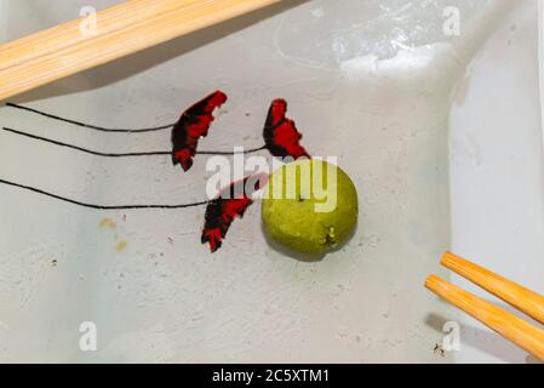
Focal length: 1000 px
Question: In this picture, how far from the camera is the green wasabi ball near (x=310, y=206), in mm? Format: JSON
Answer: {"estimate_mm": 261}

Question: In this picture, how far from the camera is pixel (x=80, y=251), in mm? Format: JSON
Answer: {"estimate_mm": 277}

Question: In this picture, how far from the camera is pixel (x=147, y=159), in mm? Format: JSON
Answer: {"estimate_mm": 291}

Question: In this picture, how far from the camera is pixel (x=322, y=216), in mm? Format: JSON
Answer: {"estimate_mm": 262}

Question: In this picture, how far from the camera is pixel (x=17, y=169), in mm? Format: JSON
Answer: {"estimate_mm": 262}

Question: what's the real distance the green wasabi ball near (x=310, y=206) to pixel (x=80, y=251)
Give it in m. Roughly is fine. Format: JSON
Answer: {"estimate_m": 0.07}

